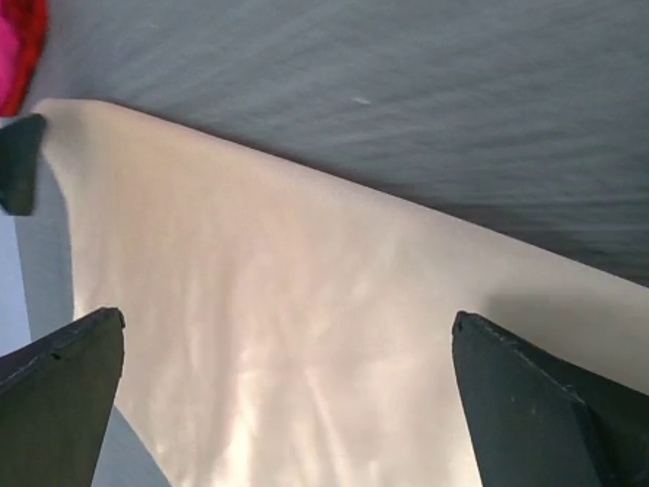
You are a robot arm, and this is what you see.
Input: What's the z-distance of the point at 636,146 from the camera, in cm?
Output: Around 12.2 centimeters
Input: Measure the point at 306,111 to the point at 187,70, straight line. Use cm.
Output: Around 10.2 centimeters
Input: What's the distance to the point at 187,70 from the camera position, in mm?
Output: Around 281 millimeters
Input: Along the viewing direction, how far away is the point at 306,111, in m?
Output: Around 0.209 meters
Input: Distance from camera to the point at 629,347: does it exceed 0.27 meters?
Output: No
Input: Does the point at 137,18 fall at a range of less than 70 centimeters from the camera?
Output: Yes
